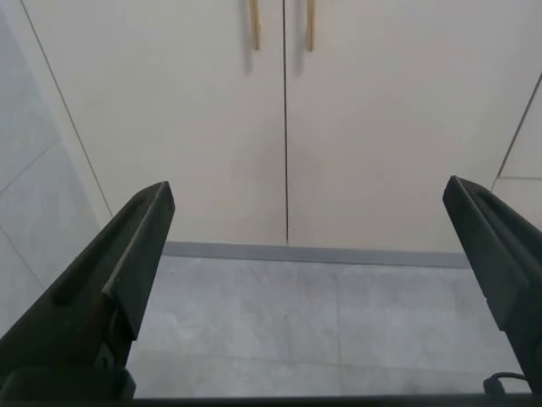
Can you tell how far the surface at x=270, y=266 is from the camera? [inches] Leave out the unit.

39.1

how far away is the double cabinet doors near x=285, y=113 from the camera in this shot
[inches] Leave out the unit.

26.4

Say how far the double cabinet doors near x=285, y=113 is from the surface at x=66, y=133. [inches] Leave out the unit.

17.0

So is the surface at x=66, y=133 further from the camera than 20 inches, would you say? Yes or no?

Yes

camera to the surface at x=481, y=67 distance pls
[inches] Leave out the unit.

23.0

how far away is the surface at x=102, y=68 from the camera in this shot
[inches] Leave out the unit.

25.1

